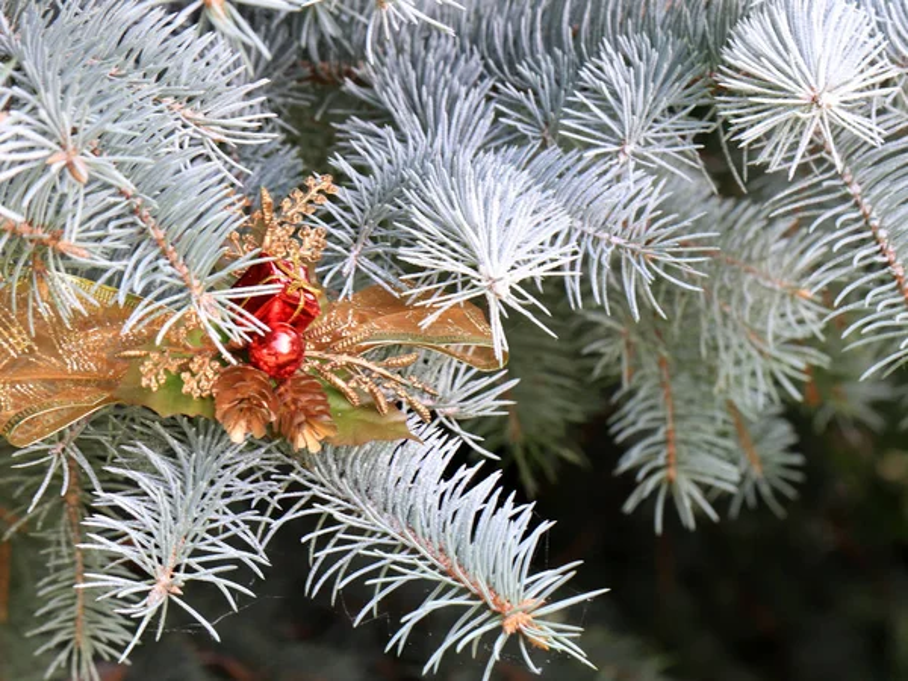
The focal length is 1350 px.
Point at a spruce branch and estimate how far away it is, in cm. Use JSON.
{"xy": [180, 521], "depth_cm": 40.5}
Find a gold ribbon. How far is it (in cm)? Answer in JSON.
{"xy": [403, 327], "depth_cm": 44.0}
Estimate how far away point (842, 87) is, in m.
0.422
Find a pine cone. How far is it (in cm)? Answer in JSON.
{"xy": [244, 401], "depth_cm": 41.7}
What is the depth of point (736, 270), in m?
0.588
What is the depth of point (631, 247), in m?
0.464
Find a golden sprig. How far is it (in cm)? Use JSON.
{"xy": [371, 379], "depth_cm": 44.3}
